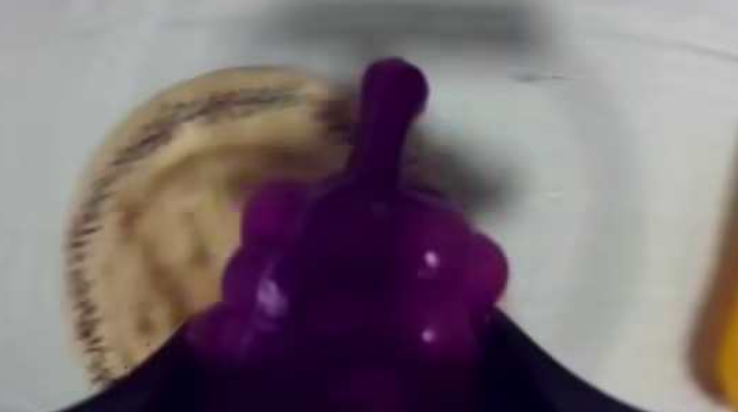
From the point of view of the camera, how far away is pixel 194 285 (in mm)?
360

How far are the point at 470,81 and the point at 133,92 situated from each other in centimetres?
23.0

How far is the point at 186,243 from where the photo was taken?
35.7 cm

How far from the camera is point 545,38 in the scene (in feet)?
1.009

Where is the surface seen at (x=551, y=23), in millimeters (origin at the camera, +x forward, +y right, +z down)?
(306, 111, -112)

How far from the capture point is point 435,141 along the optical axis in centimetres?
32.5

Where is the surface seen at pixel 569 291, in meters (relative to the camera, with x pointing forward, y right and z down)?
(0.321, 0.125, 0.053)

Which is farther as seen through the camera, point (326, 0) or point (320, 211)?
point (326, 0)

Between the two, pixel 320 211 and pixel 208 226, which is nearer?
pixel 320 211

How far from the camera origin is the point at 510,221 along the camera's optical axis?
0.323 m

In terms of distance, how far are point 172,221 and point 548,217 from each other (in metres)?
0.247

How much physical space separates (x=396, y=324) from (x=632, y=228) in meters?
0.268

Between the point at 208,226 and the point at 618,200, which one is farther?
the point at 208,226

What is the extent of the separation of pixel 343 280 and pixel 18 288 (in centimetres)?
42.2

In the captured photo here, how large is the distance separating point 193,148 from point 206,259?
75 millimetres

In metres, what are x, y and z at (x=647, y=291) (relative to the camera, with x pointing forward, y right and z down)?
(0.314, 0.179, 0.055)

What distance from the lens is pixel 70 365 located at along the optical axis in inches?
15.38

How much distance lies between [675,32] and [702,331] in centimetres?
19.8

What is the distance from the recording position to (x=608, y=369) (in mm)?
323

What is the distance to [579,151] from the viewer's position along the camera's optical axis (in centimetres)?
31.2

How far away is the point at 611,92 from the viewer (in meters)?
0.305
